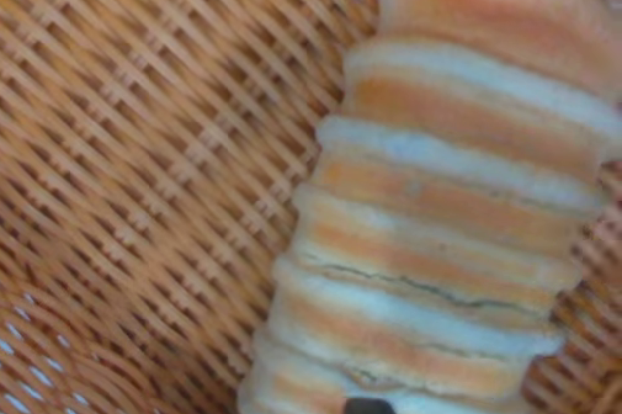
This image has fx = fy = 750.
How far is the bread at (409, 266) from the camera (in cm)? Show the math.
True span ≈ 5.5 cm
Endpoints: (296, 230), (551, 311)
Apparent span = √((551 - 296)² + (311 - 230)²) = 268 px
Distance from the camera = focal length × true span / apparent span = 750 × 5.5 / 268 = 15.4 cm
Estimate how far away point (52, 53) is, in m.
0.19
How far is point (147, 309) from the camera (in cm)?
20.0
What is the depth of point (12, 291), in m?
0.19
